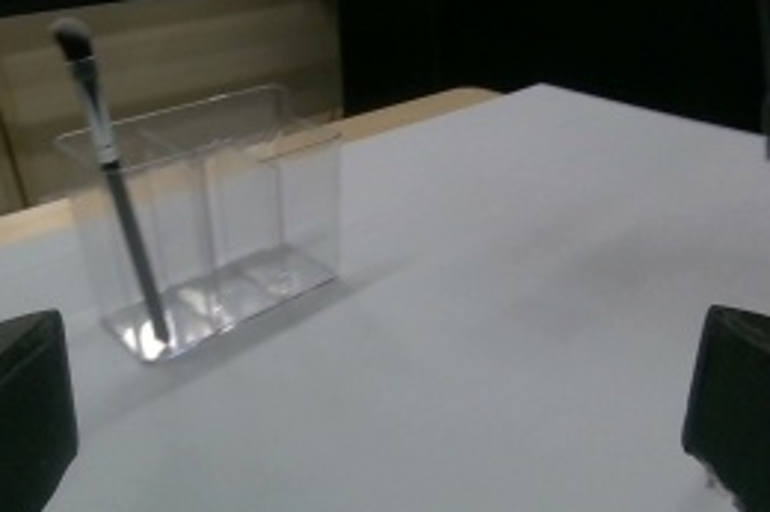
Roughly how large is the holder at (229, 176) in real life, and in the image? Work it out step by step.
Physical span ≈ 13.3 cm
Opposite edges: (84, 254), (339, 191)
Apparent span = sqrt((339 - 84)^2 + (254 - 191)^2) = 263 px
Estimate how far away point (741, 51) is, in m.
0.972
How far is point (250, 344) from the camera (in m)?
0.323
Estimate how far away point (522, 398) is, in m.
0.286
